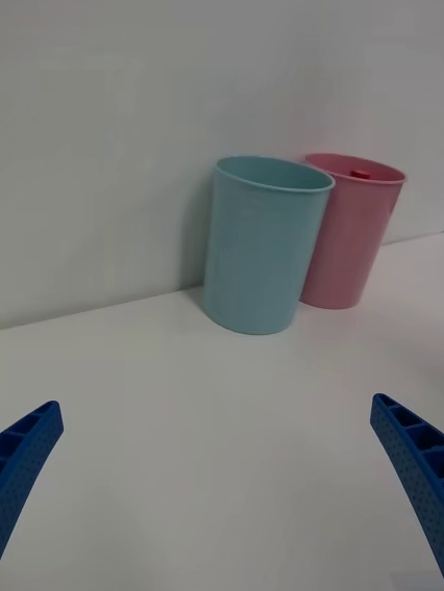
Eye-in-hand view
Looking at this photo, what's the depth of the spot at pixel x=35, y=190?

493mm

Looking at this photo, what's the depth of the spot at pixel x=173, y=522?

354mm

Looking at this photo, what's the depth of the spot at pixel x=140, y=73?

487mm

